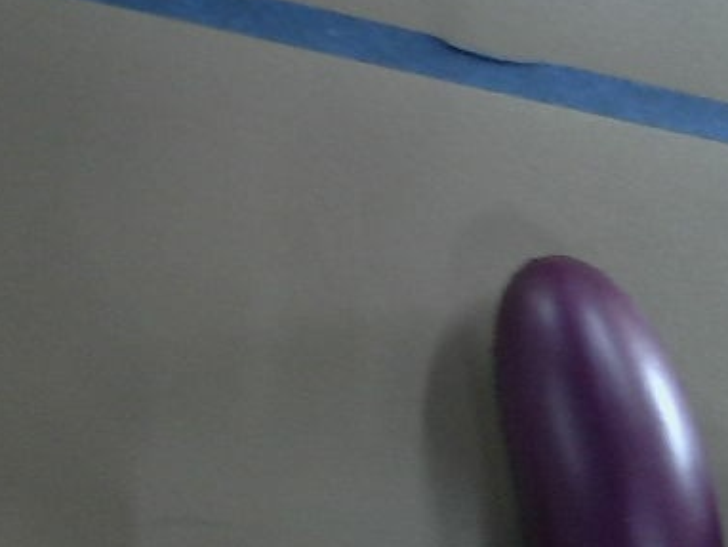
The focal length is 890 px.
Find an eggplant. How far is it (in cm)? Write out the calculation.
Location: (612, 481)
Edges: (523, 521), (713, 492)
Apparent size = √((713 - 523)² + (521 - 492)²) = 192 px
Real size ≈ 4.2 cm
Depth = focal length × real size / apparent size = 890 × 4.2 / 192 = 19.5 cm
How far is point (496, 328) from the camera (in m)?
0.198
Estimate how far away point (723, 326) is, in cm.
22.0
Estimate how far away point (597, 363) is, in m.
0.186
